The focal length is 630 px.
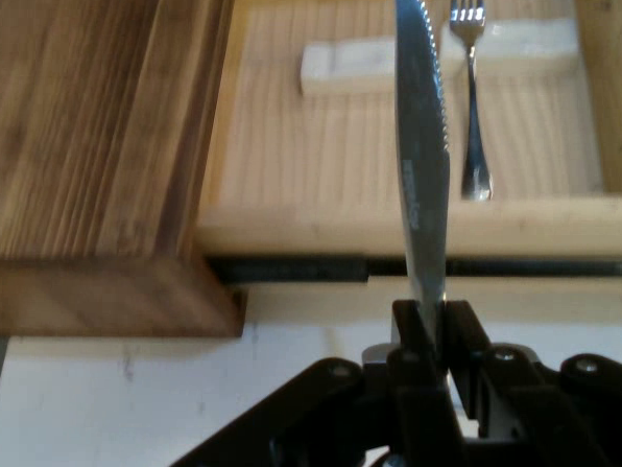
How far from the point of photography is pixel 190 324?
444mm

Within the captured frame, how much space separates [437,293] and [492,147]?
1.077ft

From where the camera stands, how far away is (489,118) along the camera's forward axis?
1.612ft

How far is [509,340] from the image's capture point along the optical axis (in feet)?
1.40

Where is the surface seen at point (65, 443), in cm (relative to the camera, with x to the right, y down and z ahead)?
(-17.1, 14.7, 44.9)

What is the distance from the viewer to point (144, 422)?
446mm

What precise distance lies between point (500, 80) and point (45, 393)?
42.2 cm

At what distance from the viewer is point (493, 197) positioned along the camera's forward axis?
0.46 meters

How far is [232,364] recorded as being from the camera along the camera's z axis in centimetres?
45.5

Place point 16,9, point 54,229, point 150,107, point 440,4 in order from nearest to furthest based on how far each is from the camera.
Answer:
point 54,229
point 150,107
point 16,9
point 440,4

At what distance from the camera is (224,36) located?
0.44 metres

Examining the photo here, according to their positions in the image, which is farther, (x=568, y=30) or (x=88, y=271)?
(x=568, y=30)

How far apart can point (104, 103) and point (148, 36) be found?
0.200 feet

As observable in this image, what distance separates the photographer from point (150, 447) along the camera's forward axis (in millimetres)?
437

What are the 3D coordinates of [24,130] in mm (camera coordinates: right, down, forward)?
(-184, -67, 411)

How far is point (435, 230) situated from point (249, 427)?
0.274ft

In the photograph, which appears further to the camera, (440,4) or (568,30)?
(440,4)

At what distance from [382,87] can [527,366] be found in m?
0.41

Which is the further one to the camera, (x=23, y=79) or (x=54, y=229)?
(x=23, y=79)

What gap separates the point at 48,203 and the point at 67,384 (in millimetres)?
159

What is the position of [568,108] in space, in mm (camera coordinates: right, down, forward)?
(197, -96, 484)

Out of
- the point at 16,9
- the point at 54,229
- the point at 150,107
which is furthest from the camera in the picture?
the point at 16,9

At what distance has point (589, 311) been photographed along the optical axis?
42.8cm
